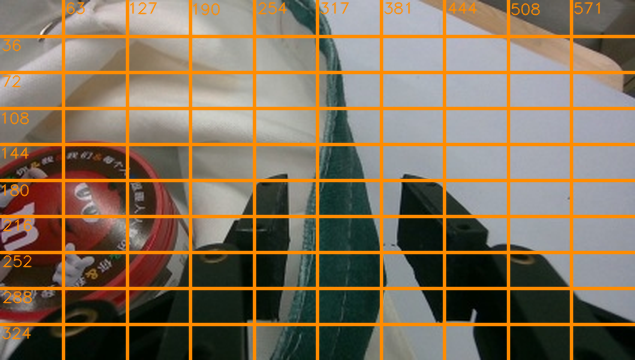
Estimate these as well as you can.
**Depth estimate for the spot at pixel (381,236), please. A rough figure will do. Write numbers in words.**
one hundred ninety-nine millimetres

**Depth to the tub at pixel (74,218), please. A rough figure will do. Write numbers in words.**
one hundred six millimetres

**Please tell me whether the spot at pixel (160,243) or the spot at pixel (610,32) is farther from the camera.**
the spot at pixel (610,32)

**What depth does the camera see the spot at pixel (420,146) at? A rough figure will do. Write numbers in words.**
two hundred forty millimetres

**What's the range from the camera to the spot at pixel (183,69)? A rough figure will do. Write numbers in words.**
one hundred eighty-four millimetres

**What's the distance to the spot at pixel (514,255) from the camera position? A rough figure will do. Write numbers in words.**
sixty-nine millimetres

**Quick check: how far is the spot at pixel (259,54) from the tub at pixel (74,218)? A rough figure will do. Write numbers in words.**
one hundred twenty-four millimetres

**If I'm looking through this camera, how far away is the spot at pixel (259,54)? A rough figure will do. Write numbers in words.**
one hundred eighty-five millimetres

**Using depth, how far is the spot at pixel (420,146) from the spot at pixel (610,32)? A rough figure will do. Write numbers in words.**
one thousand seven hundred ninety millimetres

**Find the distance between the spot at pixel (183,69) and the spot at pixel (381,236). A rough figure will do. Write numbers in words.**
one hundred fifty-one millimetres

